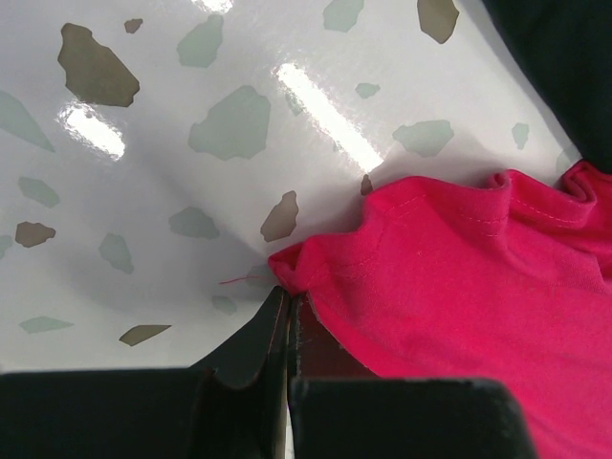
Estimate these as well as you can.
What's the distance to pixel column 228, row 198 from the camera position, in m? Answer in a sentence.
From where the picture was taken, pixel column 228, row 198 is about 0.128 m away.

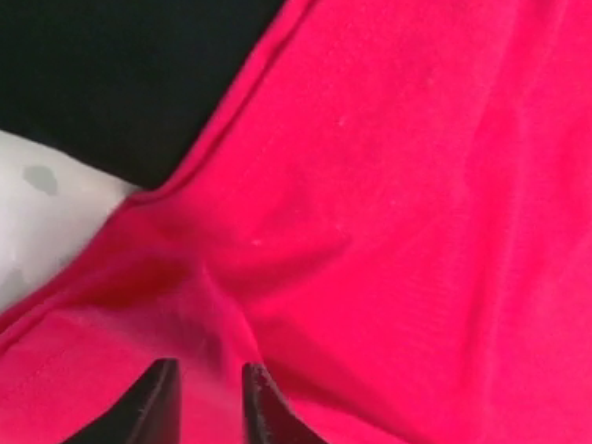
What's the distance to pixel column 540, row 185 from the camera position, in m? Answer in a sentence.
From where the picture was taken, pixel column 540, row 185 is about 0.269 m away.

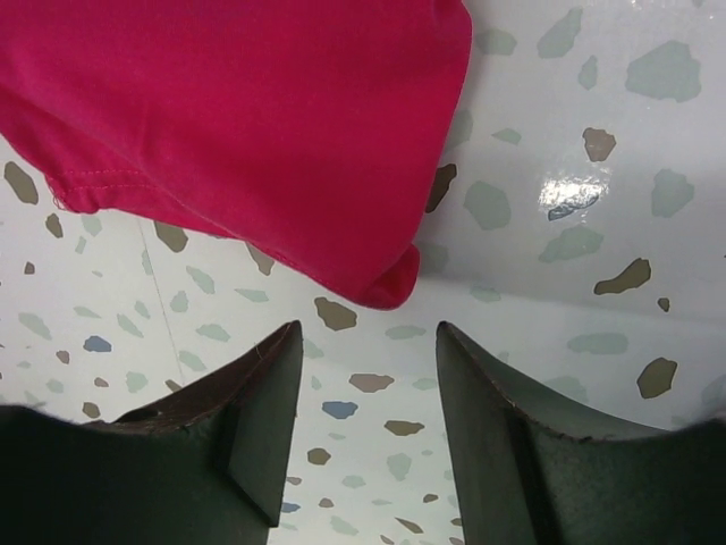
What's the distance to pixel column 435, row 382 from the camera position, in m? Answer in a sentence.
From where the picture was taken, pixel column 435, row 382 is about 0.196 m away.

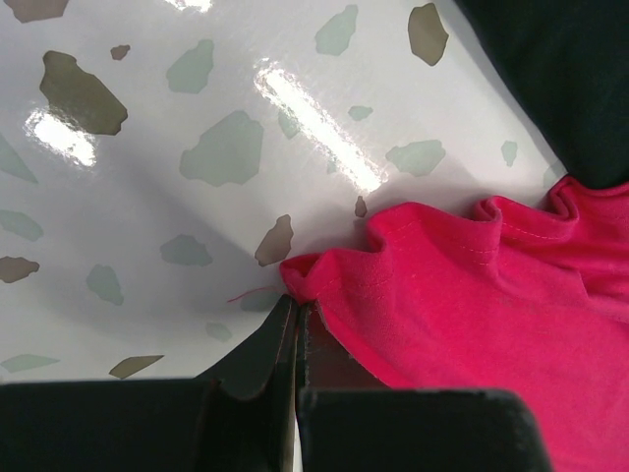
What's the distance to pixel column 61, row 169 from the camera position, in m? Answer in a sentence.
From where the picture was taken, pixel column 61, row 169 is about 0.106 m away.

